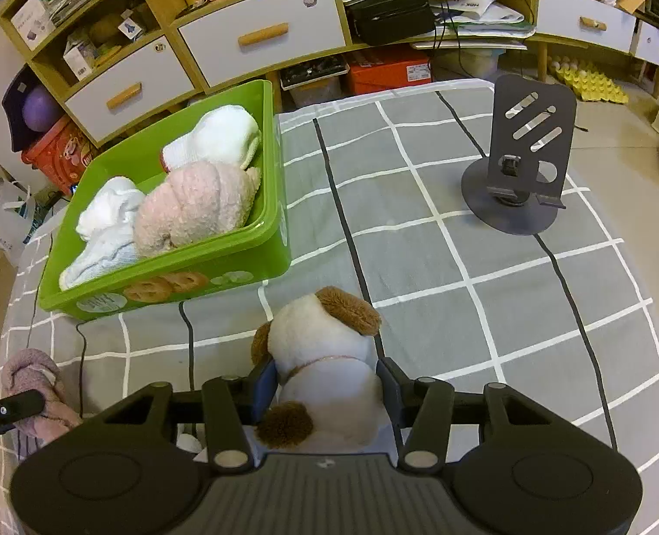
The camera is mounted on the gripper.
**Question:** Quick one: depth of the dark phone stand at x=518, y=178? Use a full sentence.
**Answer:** The dark phone stand at x=518, y=178 has a depth from the camera of 18.5 centimetres.

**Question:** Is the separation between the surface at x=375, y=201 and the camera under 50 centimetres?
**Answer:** Yes.

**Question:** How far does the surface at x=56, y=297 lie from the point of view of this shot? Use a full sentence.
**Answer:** The z-distance from the camera to the surface at x=56, y=297 is 20.6 centimetres.

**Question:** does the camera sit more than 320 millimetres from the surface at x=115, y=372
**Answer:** No.

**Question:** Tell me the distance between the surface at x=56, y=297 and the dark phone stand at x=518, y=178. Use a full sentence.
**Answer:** The straight-line distance between the surface at x=56, y=297 and the dark phone stand at x=518, y=178 is 37.4 centimetres.

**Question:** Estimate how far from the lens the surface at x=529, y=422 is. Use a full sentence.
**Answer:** The surface at x=529, y=422 lies at roughly 6.5 centimetres from the camera.

